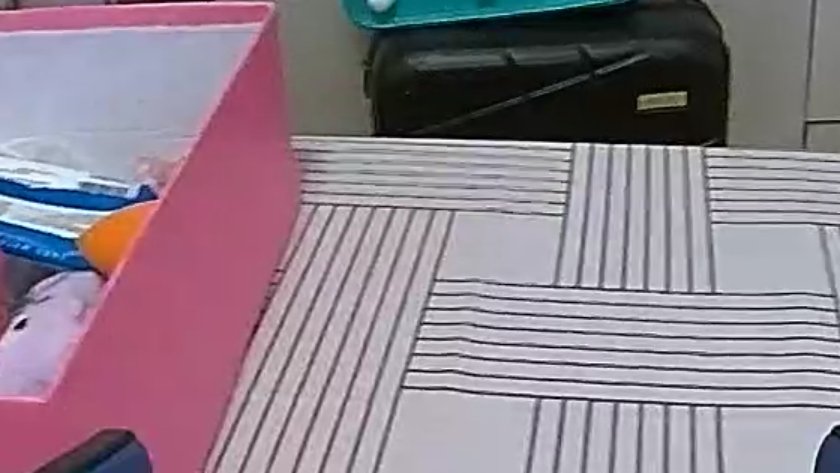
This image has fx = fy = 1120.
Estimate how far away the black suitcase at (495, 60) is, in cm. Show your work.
Real size: about 35.9 cm
Edge pixels: (365, 60), (731, 60)
Size in pixels = 731 - 365 = 366 px
Depth = focal length * real size / size in pixels = 1120 * 35.9 / 366 = 109.9 cm
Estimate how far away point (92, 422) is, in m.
0.306
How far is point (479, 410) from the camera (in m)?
0.437
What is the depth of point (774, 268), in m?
0.512
